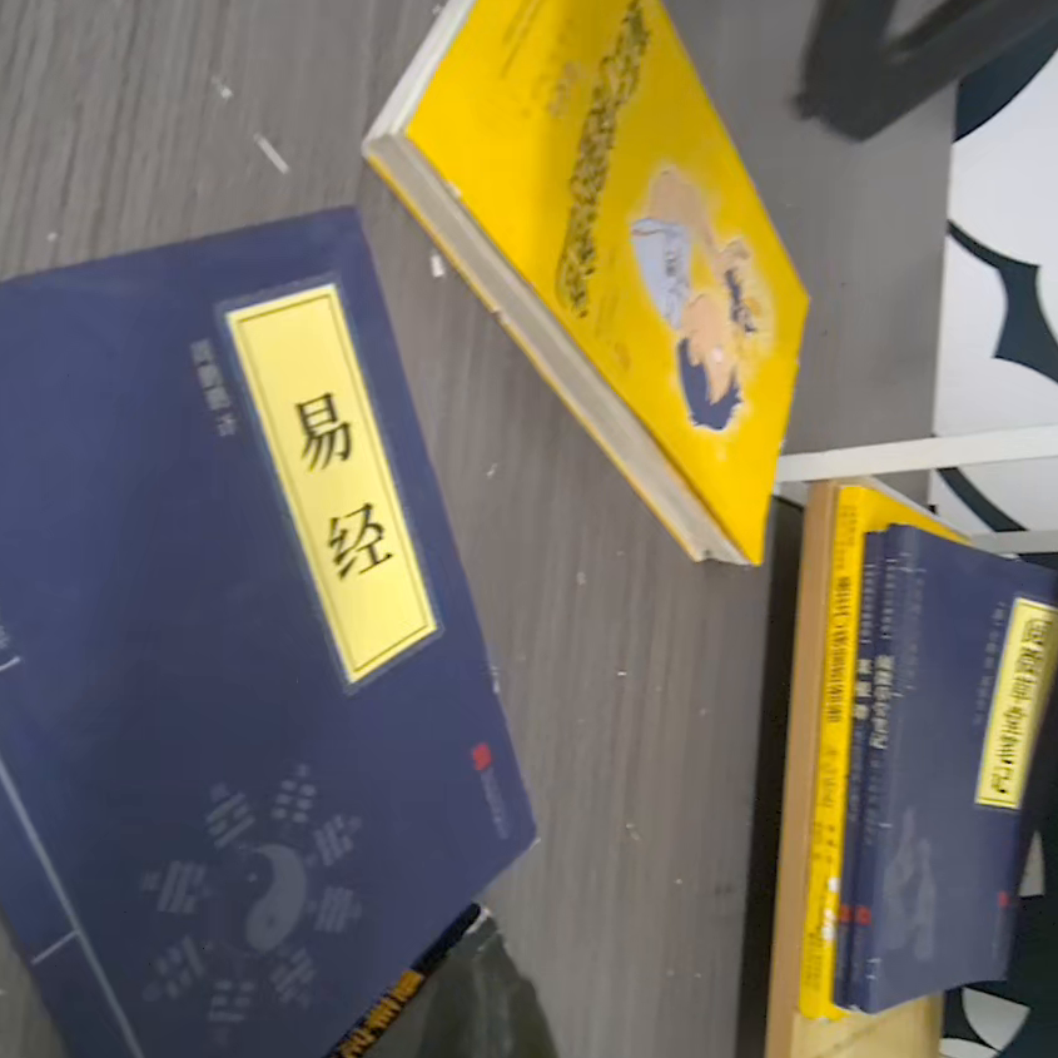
Prompt: If the gripper always grabs whichever remaining object is closest to the camera, would it grab the yellow book located at x=549, y=145 later than the navy book located at x=105, y=470?
Response: Yes.

Prompt: Suppose the photo fades out column by column, beginning on the left. Is the navy book located at x=105, y=470 gone before the middle of the picture?
Response: Yes.

Prompt: Suppose the image is rotated so its left edge becomes the top edge. Would the yellow book located at x=549, y=145 be below or above the navy book located at x=105, y=470?
Response: Below.

Prompt: If depth is the z coordinate along the optical axis, pointing away from the lens, is the depth of the navy book located at x=105, y=470 higher than that of the yellow book located at x=549, y=145?
Response: No.

